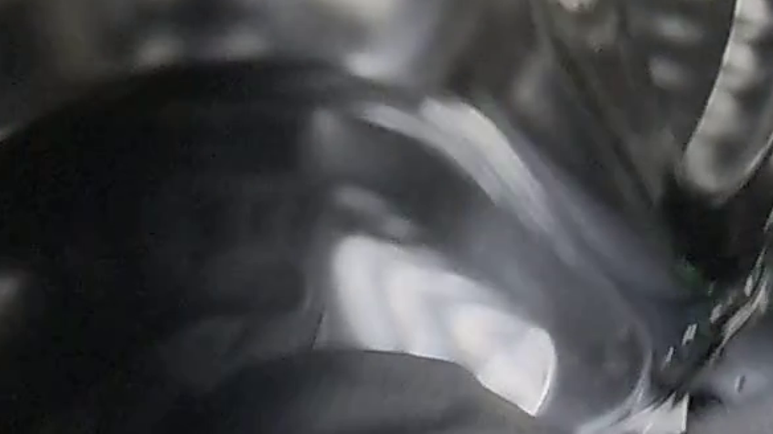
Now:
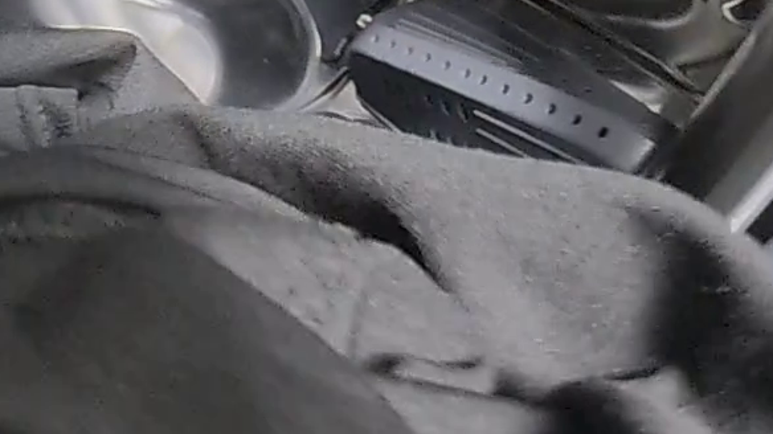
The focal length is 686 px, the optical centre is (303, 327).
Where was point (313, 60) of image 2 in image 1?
[642, 379]
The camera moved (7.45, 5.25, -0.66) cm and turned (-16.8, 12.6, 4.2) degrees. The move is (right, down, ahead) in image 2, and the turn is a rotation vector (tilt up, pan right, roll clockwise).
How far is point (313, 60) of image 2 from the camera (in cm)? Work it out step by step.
In image 1: (642, 379)
Lens distortion: too large to triangulate
Estimated depth ~ 31.0 cm
